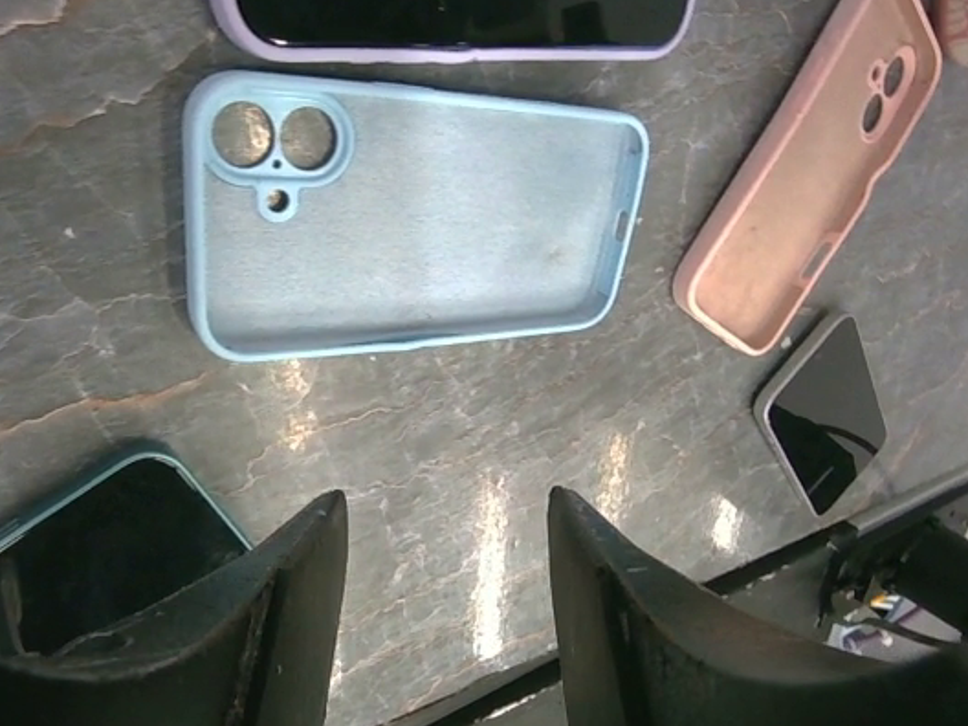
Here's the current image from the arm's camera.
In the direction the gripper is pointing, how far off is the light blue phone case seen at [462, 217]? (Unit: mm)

roughly 116 mm

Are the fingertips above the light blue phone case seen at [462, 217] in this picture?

no

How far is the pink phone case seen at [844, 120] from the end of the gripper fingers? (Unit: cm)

roughly 27.4 cm

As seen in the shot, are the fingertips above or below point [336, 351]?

below

